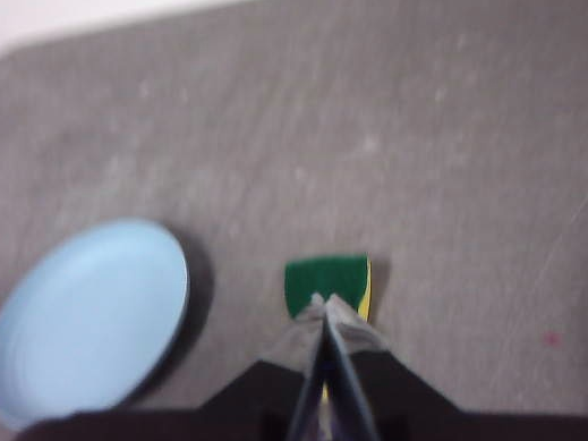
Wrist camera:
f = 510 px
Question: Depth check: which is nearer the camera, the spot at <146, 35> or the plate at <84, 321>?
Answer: The plate at <84, 321>.

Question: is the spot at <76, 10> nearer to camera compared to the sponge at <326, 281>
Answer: No.

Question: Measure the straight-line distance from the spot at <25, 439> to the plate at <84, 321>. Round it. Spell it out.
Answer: Forty-seven centimetres.

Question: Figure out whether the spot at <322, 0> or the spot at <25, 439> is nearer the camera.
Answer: The spot at <25, 439>.

